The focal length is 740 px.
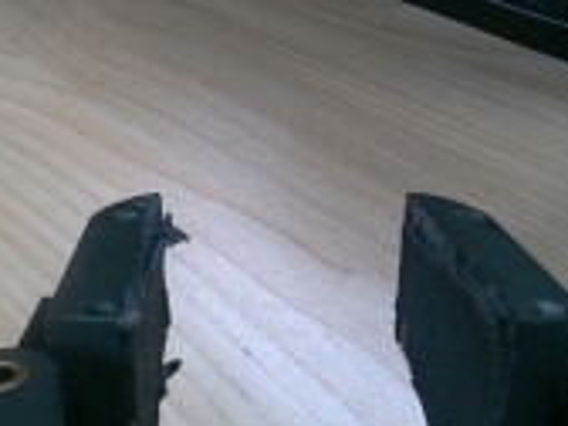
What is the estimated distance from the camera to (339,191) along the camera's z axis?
0.21 metres

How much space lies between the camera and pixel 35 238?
22.1 cm

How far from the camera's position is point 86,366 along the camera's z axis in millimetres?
72

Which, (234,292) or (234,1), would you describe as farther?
(234,1)

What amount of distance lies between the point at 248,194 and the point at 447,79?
7.0 cm

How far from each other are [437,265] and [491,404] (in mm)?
20

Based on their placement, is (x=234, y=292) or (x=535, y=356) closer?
(x=535, y=356)

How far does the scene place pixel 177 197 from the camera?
0.22 meters

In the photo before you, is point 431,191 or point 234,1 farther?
point 234,1

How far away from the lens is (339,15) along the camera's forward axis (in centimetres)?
25.1

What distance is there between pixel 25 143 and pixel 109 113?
3.1 cm

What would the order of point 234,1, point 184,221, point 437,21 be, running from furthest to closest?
point 234,1 > point 437,21 > point 184,221

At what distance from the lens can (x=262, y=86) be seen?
0.24 meters

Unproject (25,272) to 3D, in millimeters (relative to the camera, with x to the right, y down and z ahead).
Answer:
(-78, 18, 214)

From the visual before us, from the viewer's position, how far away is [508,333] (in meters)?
0.07

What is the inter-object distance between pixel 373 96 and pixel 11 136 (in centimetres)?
12.3

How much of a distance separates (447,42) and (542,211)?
68 millimetres

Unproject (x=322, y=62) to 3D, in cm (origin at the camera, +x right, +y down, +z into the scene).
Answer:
(1.2, -4.9, 24.1)

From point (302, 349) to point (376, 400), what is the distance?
0.88 inches

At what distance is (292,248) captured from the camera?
204mm

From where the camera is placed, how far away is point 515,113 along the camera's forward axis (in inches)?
8.51

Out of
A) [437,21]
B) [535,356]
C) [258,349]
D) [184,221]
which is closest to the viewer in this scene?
[535,356]

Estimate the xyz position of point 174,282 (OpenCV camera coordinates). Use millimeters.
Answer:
(-31, 19, 204)
